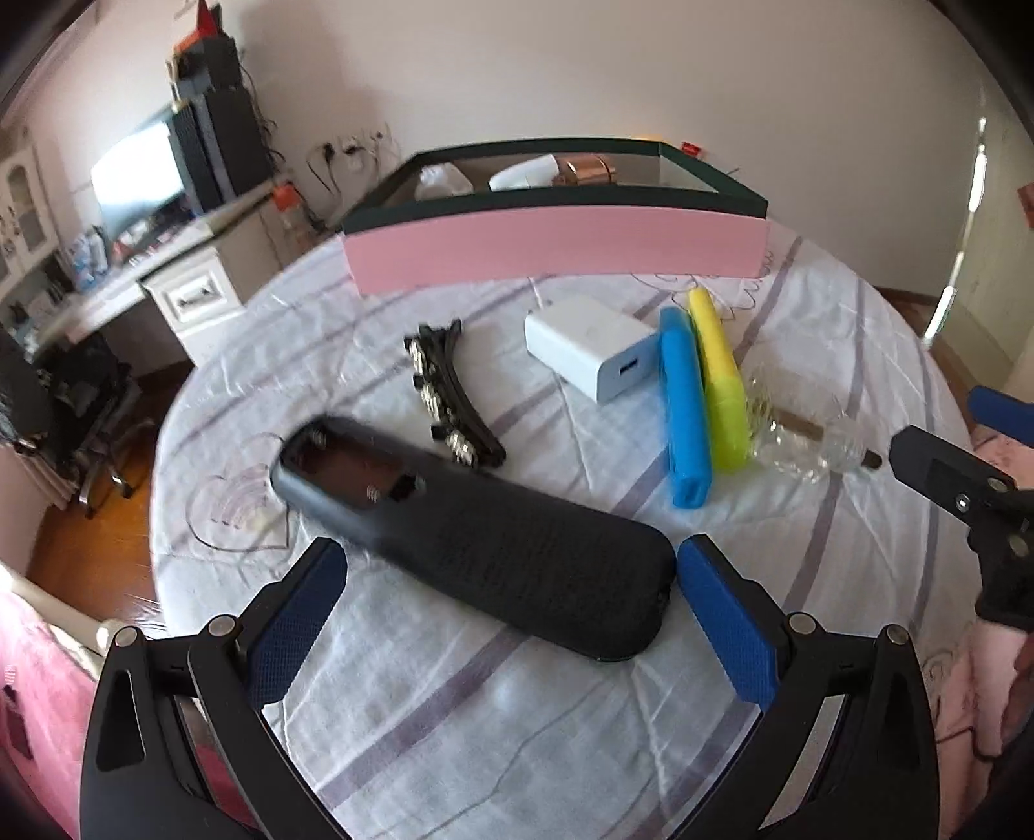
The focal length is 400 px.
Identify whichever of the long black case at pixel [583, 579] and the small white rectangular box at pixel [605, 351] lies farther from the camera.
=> small white rectangular box
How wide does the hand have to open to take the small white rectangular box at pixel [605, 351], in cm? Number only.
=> 5.4
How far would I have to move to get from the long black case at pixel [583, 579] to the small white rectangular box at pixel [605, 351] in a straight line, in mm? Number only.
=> 89
